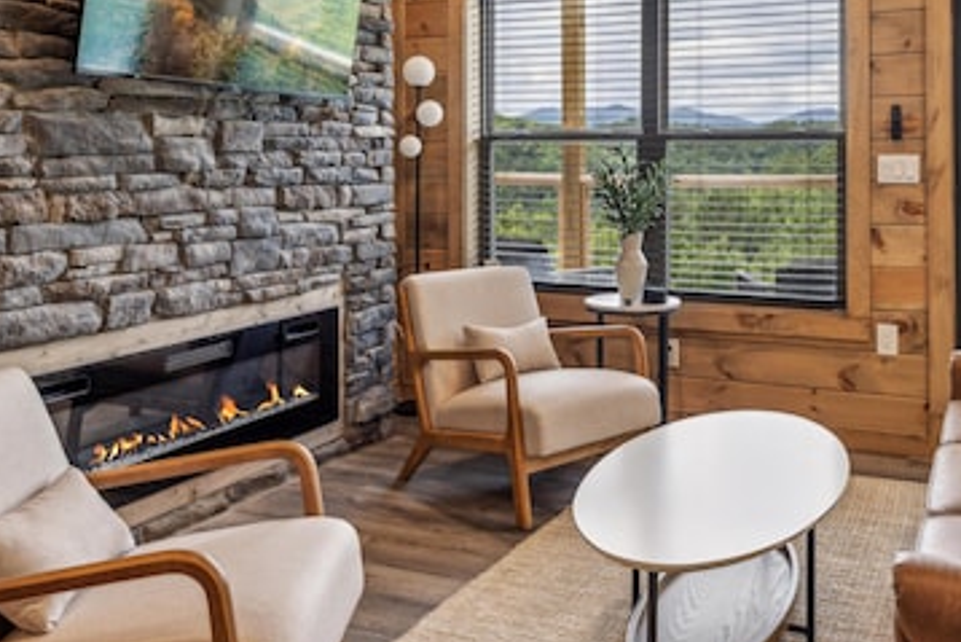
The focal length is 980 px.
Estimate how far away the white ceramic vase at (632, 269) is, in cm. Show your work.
Edges: (632, 232), (632, 307)
Physical span: about 32.9 cm
Apparent span = 307 - 232 = 75 px
Distance = focal length * physical span / apparent span = 980 * 32.9 / 75 = 429.9 cm
